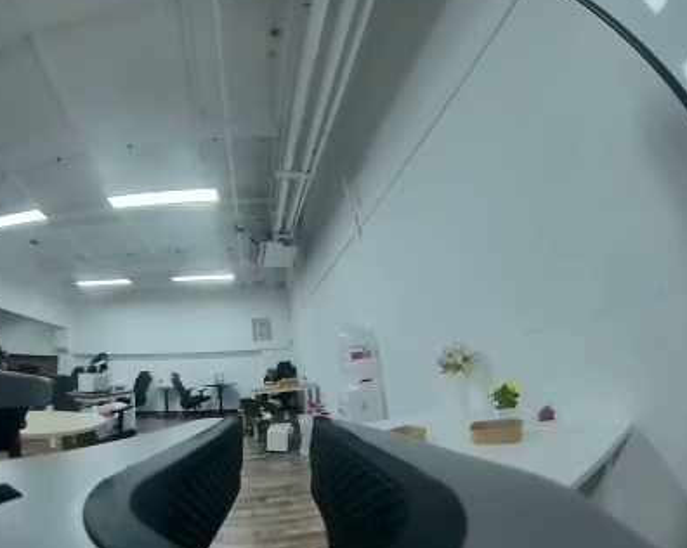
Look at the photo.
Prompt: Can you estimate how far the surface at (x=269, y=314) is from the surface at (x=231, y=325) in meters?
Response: approx. 0.92 m

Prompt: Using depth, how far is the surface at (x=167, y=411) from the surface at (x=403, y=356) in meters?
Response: approx. 5.53 m

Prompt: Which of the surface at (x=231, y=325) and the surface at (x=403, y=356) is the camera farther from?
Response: the surface at (x=231, y=325)

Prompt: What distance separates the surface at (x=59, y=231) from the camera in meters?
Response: approx. 2.87 m

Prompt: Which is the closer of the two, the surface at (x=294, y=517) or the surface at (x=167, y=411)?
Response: the surface at (x=294, y=517)

